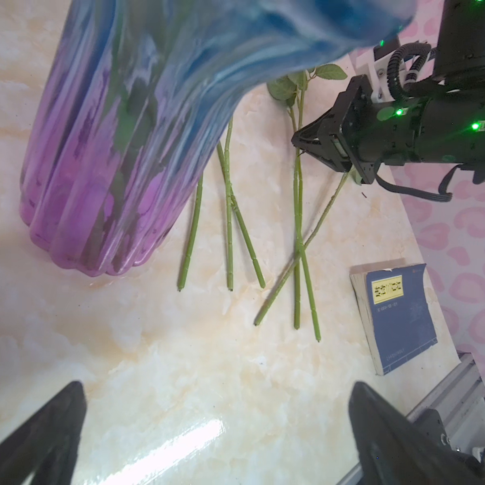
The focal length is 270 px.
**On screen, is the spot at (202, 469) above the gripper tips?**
No.

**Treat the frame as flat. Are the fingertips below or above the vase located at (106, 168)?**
Below.

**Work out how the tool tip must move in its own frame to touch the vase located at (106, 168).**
Left by 4.7 centimeters, up by 6.1 centimeters and forward by 6.3 centimeters.

